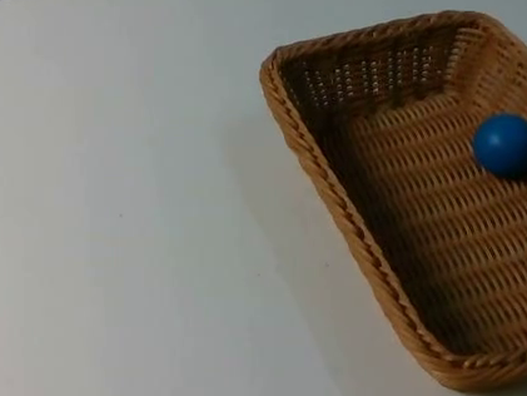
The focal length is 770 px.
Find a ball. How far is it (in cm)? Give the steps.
Position in the image: (506, 145)
Opposite edges: (496, 177), (524, 120)
Apparent size = √((524 − 496)² + (177 − 120)²) = 64 px
Physical size ≈ 4.4 cm
Distance = focal length × physical size ÷ apparent size = 770 × 4.4 ÷ 64 = 52.9 cm
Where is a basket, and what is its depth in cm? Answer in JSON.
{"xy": [485, 197], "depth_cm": 54.3}
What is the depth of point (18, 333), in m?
0.471
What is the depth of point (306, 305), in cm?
48.9
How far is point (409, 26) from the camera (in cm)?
58.1
